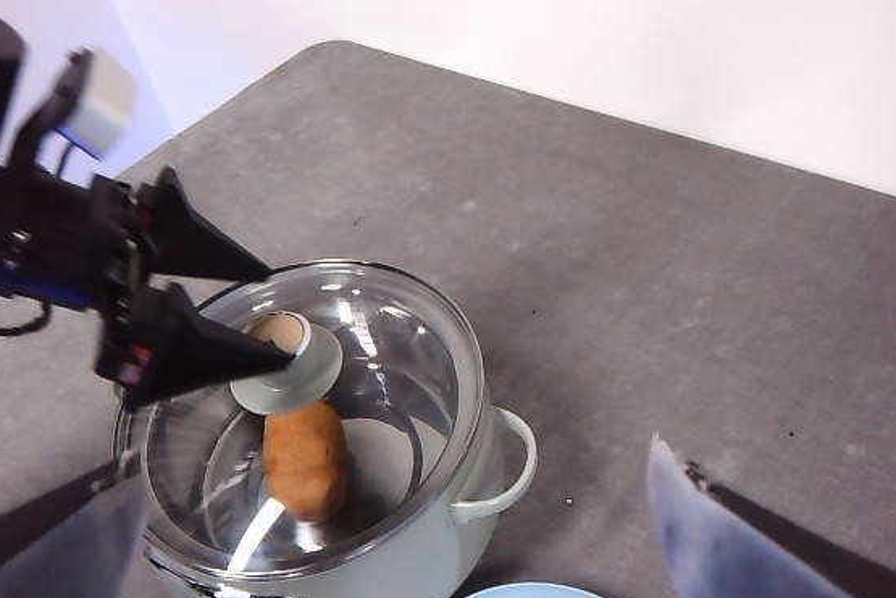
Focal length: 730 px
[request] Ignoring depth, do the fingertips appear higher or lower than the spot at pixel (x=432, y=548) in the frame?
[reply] In the frame, the fingertips appear higher than the spot at pixel (x=432, y=548).
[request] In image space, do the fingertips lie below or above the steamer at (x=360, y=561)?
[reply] In the image, the fingertips are above the steamer at (x=360, y=561).
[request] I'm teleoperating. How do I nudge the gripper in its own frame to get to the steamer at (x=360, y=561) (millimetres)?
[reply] You'd move 23 mm left, 189 mm down and 211 mm forward.
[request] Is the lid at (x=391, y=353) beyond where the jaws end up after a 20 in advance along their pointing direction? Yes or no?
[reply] no
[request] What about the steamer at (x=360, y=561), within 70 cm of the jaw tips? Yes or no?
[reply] yes
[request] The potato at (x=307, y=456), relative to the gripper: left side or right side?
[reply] I'd say left.
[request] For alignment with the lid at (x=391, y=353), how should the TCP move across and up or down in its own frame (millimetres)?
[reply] The sideways and vertical offset from the gripper's axis to the lid at (x=391, y=353) is 8 mm left and 136 mm down.
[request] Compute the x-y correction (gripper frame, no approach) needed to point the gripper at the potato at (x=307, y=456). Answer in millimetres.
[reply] The sideways and vertical offset from the gripper's axis to the potato at (x=307, y=456) is 61 mm left and 171 mm down.
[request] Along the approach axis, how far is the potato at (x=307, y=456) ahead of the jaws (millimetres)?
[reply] Approximately 291 mm.
